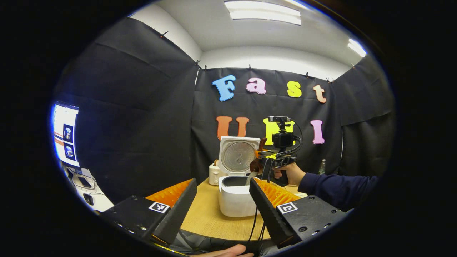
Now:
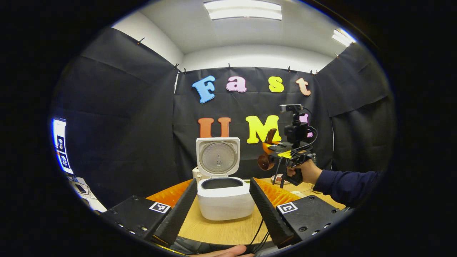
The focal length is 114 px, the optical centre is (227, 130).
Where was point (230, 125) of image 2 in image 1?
[248, 125]
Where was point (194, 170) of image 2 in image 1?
[211, 166]
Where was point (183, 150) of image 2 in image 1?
[199, 146]
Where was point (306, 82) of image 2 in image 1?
[322, 90]
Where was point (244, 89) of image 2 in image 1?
[263, 91]
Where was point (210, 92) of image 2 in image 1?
[230, 92]
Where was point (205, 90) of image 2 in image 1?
[225, 89]
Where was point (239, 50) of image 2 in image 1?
[258, 51]
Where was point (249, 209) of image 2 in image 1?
hidden
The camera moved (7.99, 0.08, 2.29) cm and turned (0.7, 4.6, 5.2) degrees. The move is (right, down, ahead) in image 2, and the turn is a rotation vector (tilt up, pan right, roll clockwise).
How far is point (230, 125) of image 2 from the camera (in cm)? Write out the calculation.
Same point in image 1: (248, 125)
Lens distortion: small
With the camera's turn undone = (248, 125) rotated by (-0.7, -4.6, -5.2) degrees = (238, 125)
Parallax in x = 238 - 230 = 8 px, too small to triangulate
Estimated depth: about 109.0 cm
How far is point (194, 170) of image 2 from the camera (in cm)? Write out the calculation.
Same point in image 1: (211, 166)
Lens distortion: too large to triangulate
Estimated depth: about 70.7 cm
